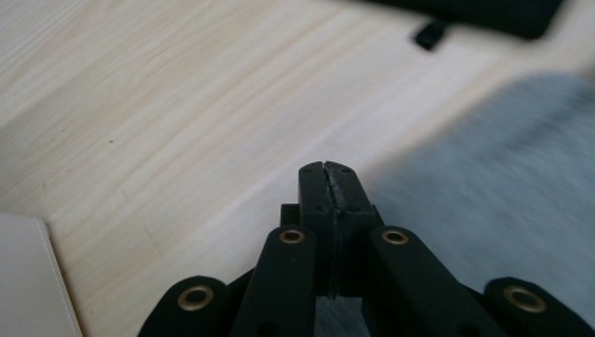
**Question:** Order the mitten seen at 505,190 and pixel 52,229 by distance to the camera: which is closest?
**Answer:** The mitten seen at 505,190

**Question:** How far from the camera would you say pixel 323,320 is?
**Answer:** 11.5 centimetres

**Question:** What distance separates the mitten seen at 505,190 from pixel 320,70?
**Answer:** 10.4 centimetres

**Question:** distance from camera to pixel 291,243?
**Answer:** 7.1 centimetres

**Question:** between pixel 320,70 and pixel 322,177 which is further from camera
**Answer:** Pixel 320,70

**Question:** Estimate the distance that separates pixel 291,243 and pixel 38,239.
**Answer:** 15.9 centimetres

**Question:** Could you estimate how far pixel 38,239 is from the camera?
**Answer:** 15.6 centimetres

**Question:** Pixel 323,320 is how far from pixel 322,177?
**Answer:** 5.7 centimetres

